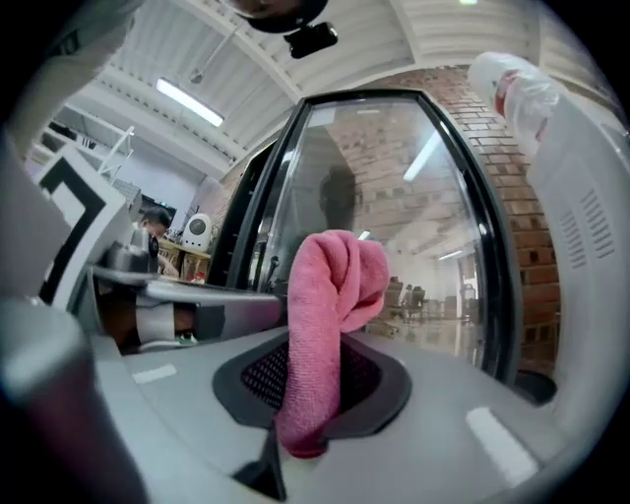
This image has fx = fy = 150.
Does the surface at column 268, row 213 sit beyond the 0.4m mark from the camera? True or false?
False
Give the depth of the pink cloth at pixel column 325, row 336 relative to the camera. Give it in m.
Roughly 0.078m
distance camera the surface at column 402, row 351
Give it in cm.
Roughly 5.8cm
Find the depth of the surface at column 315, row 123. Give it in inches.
Roughly 13.8in
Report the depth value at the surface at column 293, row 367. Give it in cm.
Roughly 7.4cm
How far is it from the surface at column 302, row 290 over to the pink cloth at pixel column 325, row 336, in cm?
Roughly 3.0cm
